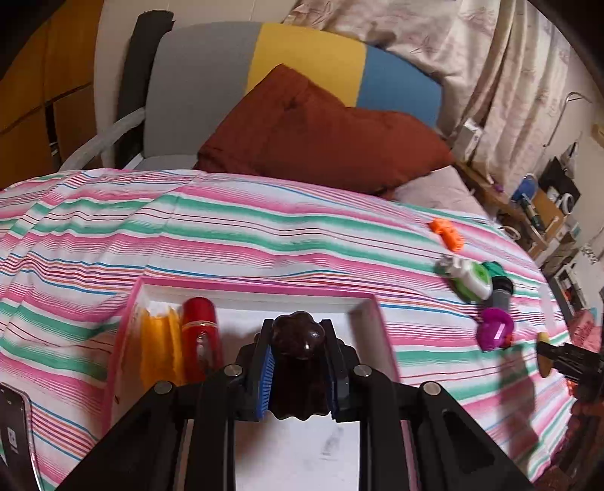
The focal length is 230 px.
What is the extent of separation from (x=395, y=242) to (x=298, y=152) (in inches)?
8.75

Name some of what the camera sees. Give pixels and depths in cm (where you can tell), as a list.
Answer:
- pink-rimmed white tray (260, 293): 16.5 cm
- yellow spool (158, 351): 11.8 cm
- phone (13, 427)
- brown pillow (321, 132): 35.8 cm

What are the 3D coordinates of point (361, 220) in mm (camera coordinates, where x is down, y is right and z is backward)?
(-57, 84, -291)

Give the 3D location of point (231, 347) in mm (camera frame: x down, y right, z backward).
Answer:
(60, -47, -155)

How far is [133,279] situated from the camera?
6.61 inches

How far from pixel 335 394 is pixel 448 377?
0.191 m

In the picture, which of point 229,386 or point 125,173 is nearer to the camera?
point 229,386

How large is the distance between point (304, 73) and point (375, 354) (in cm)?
80.5

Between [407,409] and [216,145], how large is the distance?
429 mm

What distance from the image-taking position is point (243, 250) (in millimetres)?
222

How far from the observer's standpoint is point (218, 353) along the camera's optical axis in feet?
0.438

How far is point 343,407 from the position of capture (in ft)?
0.199

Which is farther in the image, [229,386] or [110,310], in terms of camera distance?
[110,310]

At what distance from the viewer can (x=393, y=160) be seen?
1.304 feet

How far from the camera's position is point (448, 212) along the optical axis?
1.410ft

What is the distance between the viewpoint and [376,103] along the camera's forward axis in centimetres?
65.2

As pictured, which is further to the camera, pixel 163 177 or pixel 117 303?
pixel 163 177

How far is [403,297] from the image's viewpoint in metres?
0.223
